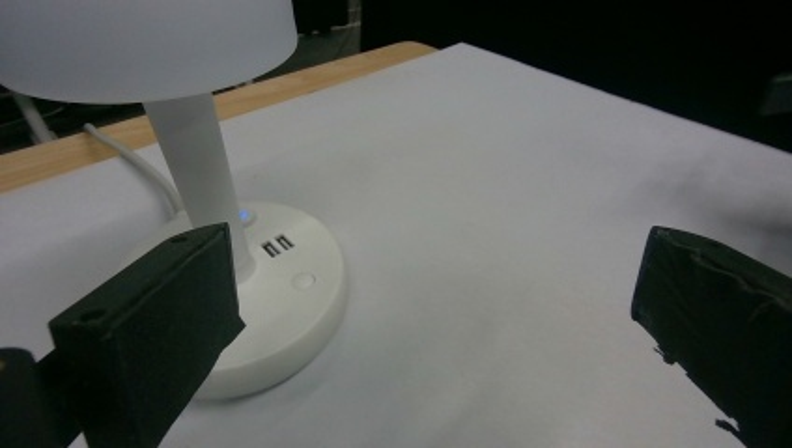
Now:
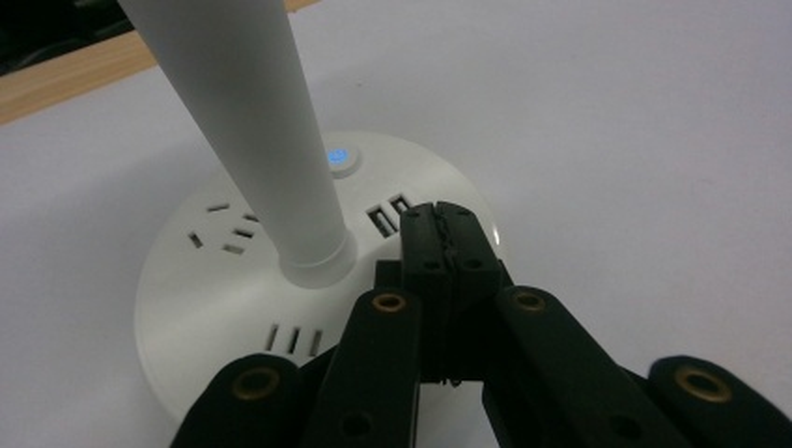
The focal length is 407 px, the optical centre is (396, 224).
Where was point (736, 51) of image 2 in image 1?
[494, 154]
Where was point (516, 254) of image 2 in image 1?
[359, 272]
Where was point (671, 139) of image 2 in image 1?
[455, 203]
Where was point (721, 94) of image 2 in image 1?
[484, 178]
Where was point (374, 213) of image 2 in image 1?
[266, 246]
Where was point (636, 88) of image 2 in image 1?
[437, 175]
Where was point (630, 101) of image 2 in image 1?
[433, 183]
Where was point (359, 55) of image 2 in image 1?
[256, 157]
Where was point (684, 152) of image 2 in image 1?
[461, 210]
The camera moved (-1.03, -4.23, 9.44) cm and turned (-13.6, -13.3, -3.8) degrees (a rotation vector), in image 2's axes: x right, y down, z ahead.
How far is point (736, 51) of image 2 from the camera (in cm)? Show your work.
Same point in image 1: (494, 154)
Lens distortion: small
With the camera's turn undone = (494, 154) rotated by (13.6, 13.3, 3.8) degrees = (624, 47)
Disparity in x = 624 - 736 = -112 px
Pixels from centre = 624 - 396 = 228 px
Depth = (focal length · move right - pixels from centre · move ahead) / disparity = (407 · (-1.03) - 228 · 9.44) / (-112) = (-419.21 - 2152.32) / (-112) = -2571.53 / (-112) = 23.0 cm
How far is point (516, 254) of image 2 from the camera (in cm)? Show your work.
Same point in image 1: (359, 272)
Lens distortion: small
With the camera's turn undone = (359, 272) rotated by (13.6, 13.3, 3.8) degrees = (454, 175)
Disparity in y = 175 - 254 = -79 px
Pixels from centre = 175 - 224 = -49 px
Depth = (focal length · move down - pixels from centre · move ahead) / disparity = (407 · (-4.23) - (-49) · 9.44) / (-79) = (-1721.61 - (-462.56)) / (-79) = -1259.05 / (-79) = 15.9 cm
